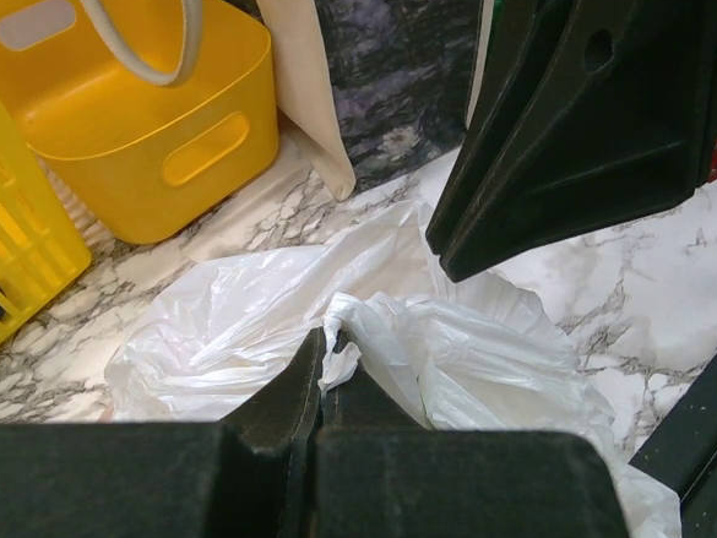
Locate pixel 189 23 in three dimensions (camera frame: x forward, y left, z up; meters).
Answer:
(0.349, 0.123, 0.178)

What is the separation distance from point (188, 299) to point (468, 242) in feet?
0.374

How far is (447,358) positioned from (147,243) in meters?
0.329

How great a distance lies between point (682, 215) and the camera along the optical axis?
42.2 cm

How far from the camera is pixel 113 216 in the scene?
1.221 ft

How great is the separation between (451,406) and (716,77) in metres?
0.120

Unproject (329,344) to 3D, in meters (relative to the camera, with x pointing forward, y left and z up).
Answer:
(0.130, 0.008, -0.021)

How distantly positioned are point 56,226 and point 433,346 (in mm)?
316

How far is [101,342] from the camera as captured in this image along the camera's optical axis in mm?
368

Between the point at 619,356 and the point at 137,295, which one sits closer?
the point at 619,356

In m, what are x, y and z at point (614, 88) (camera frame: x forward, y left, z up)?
(0.134, -0.071, 0.050)

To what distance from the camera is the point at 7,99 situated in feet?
1.661

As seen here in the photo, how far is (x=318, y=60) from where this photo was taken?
0.351 m

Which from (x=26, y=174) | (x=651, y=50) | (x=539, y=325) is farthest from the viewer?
(x=26, y=174)

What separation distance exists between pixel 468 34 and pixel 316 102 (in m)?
0.137

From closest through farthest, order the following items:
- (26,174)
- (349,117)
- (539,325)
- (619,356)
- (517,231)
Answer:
(517,231) < (539,325) < (26,174) < (619,356) < (349,117)

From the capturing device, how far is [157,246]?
421 millimetres

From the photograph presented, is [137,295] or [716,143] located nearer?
[716,143]

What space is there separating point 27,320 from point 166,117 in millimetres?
250

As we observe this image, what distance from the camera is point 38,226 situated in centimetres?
34.1

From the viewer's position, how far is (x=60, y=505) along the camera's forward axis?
3.0 centimetres

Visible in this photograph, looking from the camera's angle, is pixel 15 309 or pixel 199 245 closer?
pixel 15 309

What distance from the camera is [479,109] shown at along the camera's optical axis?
0.157 meters
